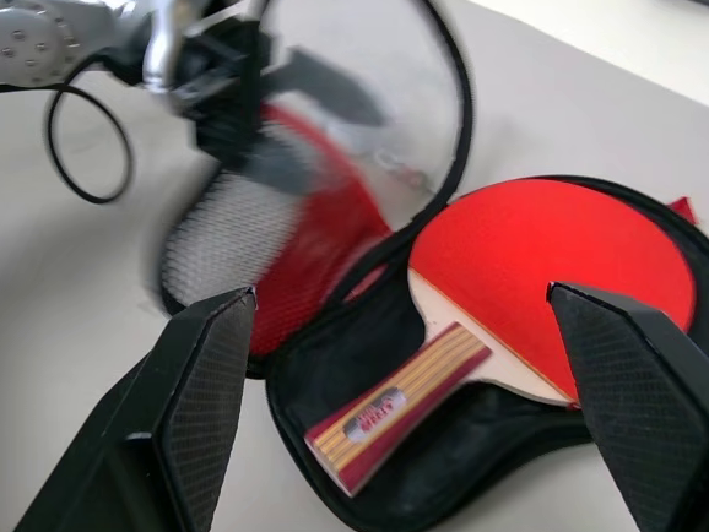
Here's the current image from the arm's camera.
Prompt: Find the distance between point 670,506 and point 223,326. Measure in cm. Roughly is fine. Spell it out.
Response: seven centimetres

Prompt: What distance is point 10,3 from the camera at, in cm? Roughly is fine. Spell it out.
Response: twenty-four centimetres

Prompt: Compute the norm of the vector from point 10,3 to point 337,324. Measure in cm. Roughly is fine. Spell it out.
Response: twenty-three centimetres

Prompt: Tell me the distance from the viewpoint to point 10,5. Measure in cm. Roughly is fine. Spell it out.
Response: twenty-four centimetres

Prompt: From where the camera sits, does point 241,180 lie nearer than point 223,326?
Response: no

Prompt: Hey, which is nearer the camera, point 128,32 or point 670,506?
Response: point 670,506

